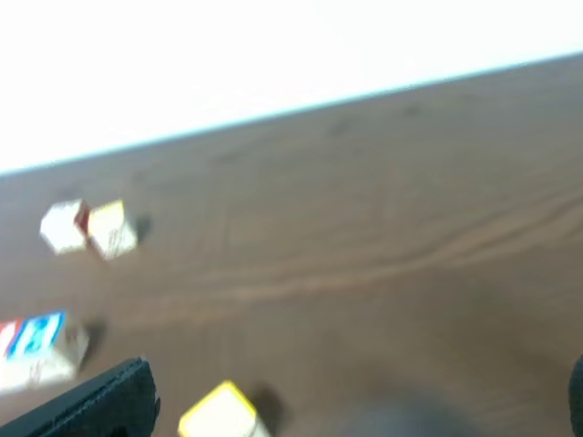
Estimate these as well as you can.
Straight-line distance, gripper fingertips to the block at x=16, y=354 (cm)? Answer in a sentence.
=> The gap is 27.3 centimetres.
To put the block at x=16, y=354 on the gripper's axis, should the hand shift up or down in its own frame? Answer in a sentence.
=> Shift down.
